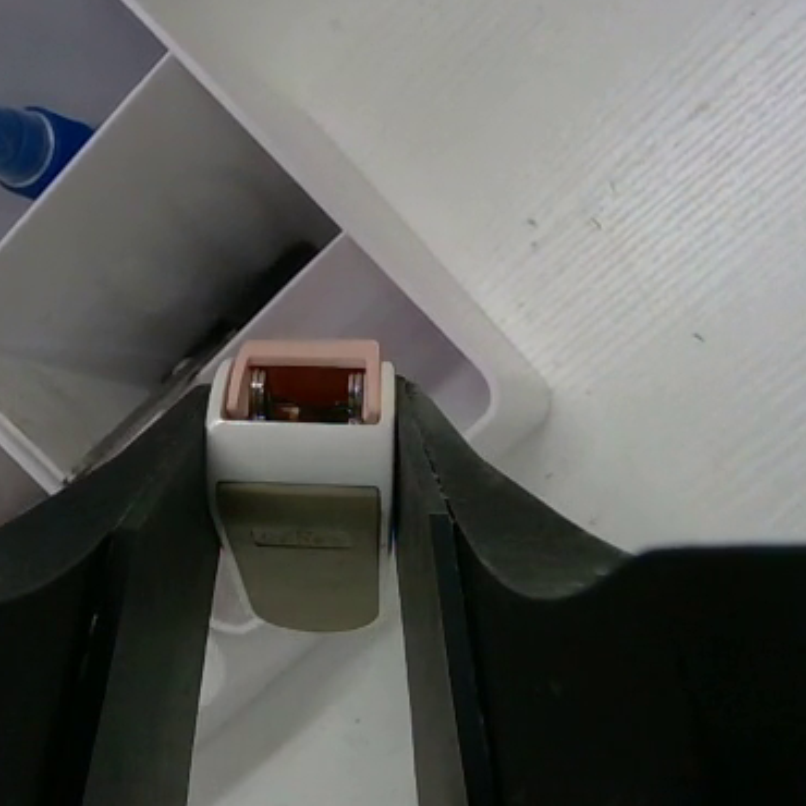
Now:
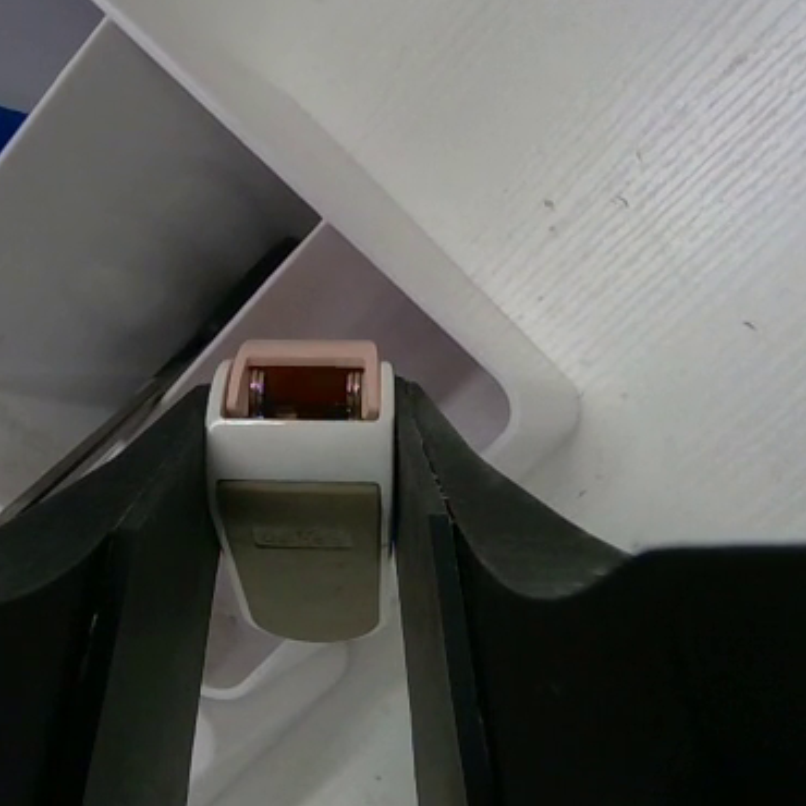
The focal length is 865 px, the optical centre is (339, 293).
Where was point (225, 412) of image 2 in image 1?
on the gripper
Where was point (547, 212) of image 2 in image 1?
[530, 229]
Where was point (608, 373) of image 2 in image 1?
[576, 373]
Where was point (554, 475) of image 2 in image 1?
[525, 460]
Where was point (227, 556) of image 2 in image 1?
on the gripper
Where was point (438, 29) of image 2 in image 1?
[443, 61]
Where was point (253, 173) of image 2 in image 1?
[275, 183]
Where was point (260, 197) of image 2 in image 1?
[279, 204]
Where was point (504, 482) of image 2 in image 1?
on the gripper
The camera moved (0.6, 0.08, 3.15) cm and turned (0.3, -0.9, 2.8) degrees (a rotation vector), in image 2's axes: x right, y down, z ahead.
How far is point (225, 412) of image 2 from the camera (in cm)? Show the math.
In image 1: it moves with the camera, so can't triangulate
Depth ≈ 12.4 cm
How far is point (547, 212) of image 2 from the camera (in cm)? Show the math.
In image 1: (530, 229)
Lens distortion: small
With the camera's turn undone = (530, 229) rotated by (-0.3, 0.9, -2.8) degrees = (541, 224)
Parallax in y = 224 - 212 = 12 px
Pixels from centre = 224 - 293 = -69 px
Depth = (focal length · move down - pixels from centre · move ahead) / parallax = (865 · 0.08 - (-69) · 3.15) / 12 = (69.2 - (-217.35)) / 12 = 286.55 / 12 = 23.9 cm
